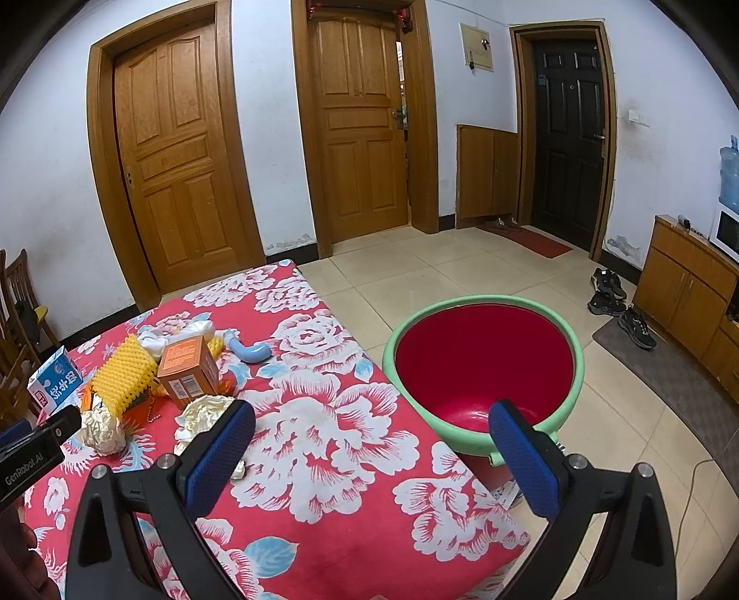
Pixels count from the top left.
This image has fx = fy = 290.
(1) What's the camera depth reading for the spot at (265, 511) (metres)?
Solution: 0.16 m
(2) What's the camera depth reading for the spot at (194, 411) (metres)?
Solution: 0.18 m
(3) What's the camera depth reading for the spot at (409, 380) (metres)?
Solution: 0.42 m
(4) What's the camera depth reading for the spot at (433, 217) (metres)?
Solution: 2.07 m
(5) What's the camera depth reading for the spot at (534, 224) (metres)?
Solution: 2.28 m
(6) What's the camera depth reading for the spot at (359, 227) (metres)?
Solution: 2.13 m
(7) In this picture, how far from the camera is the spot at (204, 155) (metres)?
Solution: 1.34 m
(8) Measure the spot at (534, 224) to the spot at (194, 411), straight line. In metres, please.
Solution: 2.89 m
